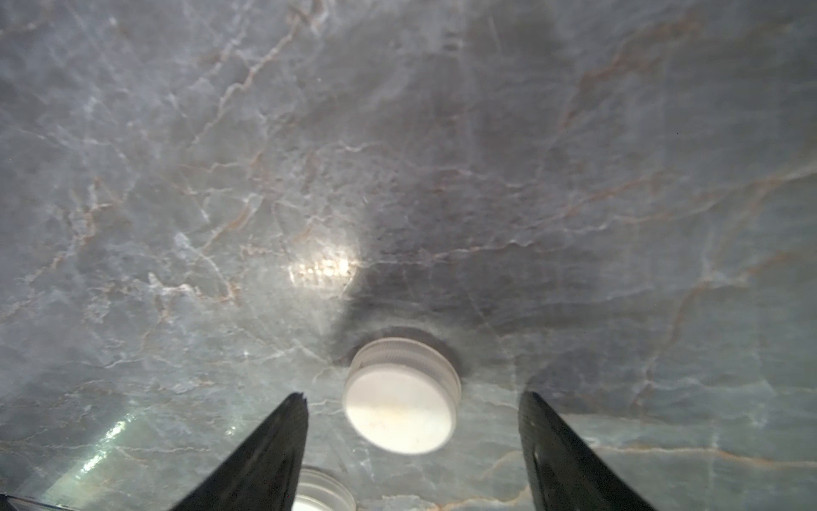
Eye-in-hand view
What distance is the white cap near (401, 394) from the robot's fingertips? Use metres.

0.009 m

